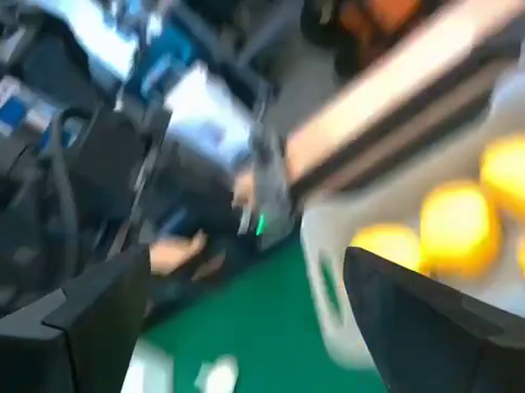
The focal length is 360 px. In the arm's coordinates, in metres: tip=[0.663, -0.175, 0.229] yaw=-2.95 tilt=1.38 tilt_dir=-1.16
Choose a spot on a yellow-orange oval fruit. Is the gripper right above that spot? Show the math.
Yellow-orange oval fruit: at (524, 159)
Spot straight below the gripper: below the picture
Gap right in the picture ≈ 0.100 m
Gap up in the picture ≈ 0.116 m
Picture right, in the arm's axes = (cos(yaw), sin(yaw)) = (cos(-2.95), sin(-2.95)) = (-0.982, -0.190)
Picture up, in the arm's axes = (-sin(yaw), cos(yaw)) = (0.190, -0.982)
Move = gap right × picture right + gap up × picture up = 0.100 × (-0.982, -0.190) + 0.116 × (0.190, -0.982) = (-0.076, -0.133) m
Goal = tip + move = (0.663, -0.175) + (-0.076, -0.133) = (0.587, -0.308) m
Distance to move = √((-0.076)² + (-0.133)²) = 0.153 m
Lined up (within 0.02 m)? 0.153 ≥ 0.02, so no
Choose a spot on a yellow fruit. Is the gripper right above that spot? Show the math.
Yellow fruit: at (461, 225)
Spot straight below the gripper: below the picture
Gap right in the picture ≈ 0.047 m
Gap up in the picture ≈ 0.108 m
Picture right, in the arm's axes = (cos(yaw), sin(yaw)) = (cos(-2.95), sin(-2.95)) = (-0.982, -0.190)
Picture up, in the arm's axes = (-sin(yaw), cos(yaw)) = (0.190, -0.982)
Move = gap right × picture right + gap up × picture up = 0.047 × (-0.982, -0.190) + 0.108 × (0.190, -0.982) = (-0.026, -0.115) m
Goal = tip + move = (0.663, -0.175) + (-0.026, -0.115) = (0.637, -0.290) m
Distance to move = √((-0.026)² + (-0.115)²) = 0.118 m
Lined up (within 0.02 m)? 0.118 ≥ 0.02, so no
